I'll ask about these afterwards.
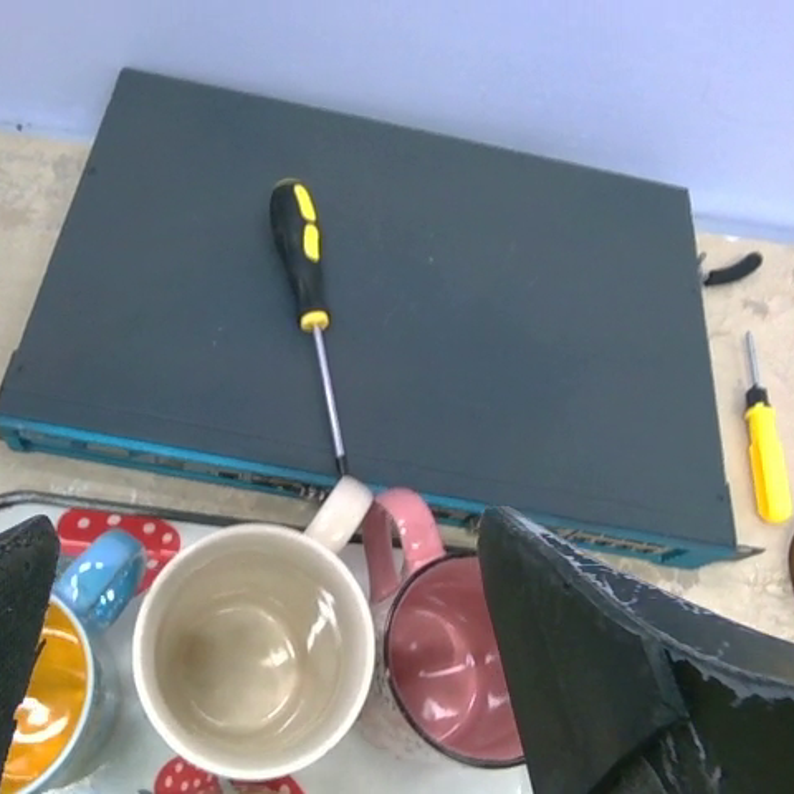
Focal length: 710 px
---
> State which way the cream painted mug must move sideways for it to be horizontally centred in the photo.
Right
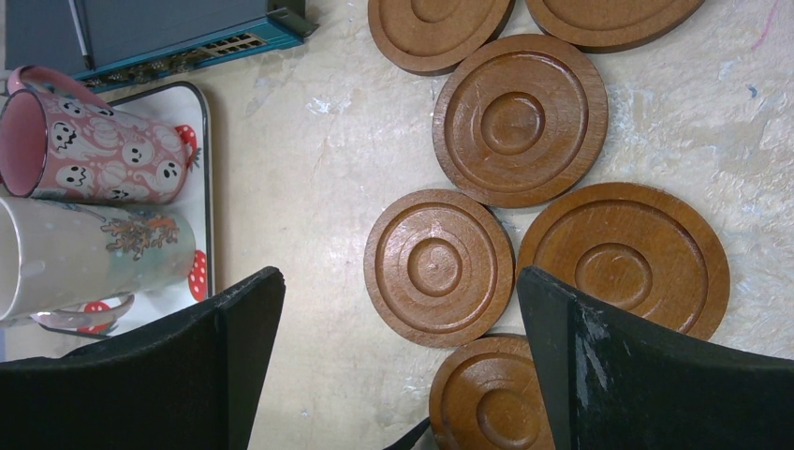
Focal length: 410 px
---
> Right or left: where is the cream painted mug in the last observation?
Left
